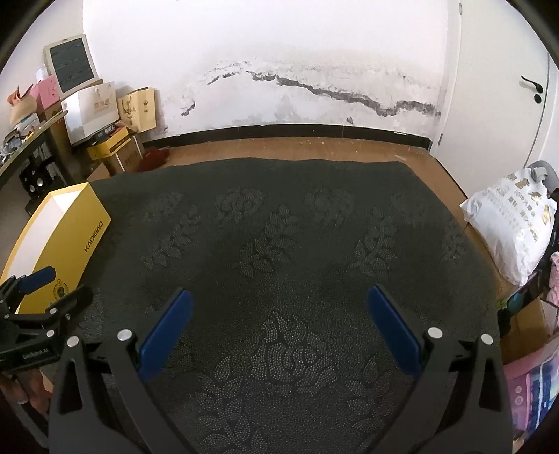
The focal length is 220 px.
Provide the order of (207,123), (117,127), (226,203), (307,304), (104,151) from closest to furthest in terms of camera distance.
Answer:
1. (307,304)
2. (226,203)
3. (104,151)
4. (117,127)
5. (207,123)

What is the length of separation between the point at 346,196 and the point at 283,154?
3.544ft

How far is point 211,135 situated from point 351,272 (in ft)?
5.323

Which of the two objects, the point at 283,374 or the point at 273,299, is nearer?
the point at 283,374

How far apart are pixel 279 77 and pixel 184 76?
2.278 ft

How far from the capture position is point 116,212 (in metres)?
0.382

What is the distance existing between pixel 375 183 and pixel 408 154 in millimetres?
1367

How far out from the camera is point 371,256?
0.950ft

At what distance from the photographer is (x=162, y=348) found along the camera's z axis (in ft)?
0.231

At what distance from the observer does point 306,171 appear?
43.4 cm

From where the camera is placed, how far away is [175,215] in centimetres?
36.2

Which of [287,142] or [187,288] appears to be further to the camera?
[287,142]

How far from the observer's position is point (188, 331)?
0.225m

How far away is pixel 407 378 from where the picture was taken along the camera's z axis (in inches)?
6.67

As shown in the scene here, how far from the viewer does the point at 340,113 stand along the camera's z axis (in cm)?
138.4

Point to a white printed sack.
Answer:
[507, 224]

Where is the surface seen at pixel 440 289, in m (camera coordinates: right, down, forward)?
(0.237, 0.090, 0.241)

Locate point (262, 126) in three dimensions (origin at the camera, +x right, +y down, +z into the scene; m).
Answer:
(-0.139, -0.771, 1.486)

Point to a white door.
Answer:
[507, 87]

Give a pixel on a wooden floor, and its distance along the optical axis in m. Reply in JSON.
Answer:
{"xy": [297, 148], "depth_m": 1.407}
